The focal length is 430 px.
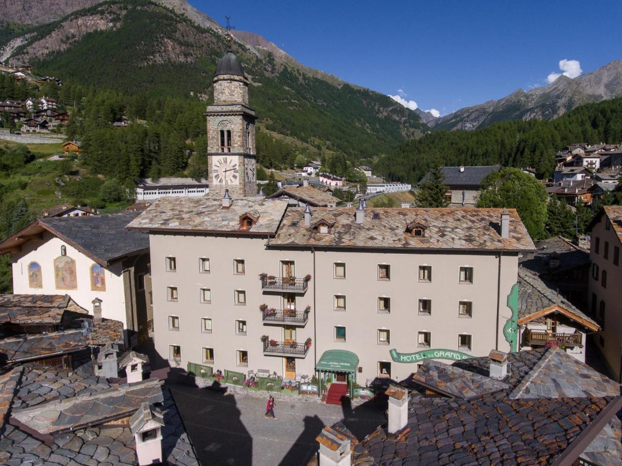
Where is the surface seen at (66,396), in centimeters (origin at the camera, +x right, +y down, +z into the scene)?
(-628, 420, 1113)

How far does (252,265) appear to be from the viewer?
88.7ft

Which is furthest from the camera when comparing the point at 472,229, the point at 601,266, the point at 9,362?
the point at 601,266

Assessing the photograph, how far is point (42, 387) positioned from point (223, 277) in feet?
53.2

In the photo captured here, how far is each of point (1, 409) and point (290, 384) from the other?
18.6 meters

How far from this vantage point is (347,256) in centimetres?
2552

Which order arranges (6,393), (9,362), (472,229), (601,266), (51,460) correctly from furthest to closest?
(601,266)
(472,229)
(9,362)
(6,393)
(51,460)

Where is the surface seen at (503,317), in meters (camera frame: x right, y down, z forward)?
(10.43, 4.59, 23.54)

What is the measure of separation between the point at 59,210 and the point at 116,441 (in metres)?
58.1

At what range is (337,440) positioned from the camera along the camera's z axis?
9070 mm

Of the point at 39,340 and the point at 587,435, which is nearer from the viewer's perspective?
the point at 587,435

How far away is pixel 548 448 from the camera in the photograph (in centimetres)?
891

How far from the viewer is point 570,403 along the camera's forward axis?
34.7ft

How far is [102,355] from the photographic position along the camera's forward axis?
13.6 m

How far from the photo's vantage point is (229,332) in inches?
1091

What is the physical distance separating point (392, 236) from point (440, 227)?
2.89m

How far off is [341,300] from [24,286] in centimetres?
2137

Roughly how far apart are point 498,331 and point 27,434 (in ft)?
71.5

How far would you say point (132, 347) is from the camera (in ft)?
94.8

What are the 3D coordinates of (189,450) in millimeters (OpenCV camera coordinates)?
(-2874, 5142, 10271)

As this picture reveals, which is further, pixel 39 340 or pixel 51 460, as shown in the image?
pixel 39 340

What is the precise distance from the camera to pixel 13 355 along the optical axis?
45.3 feet

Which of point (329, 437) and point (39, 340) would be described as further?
point (39, 340)
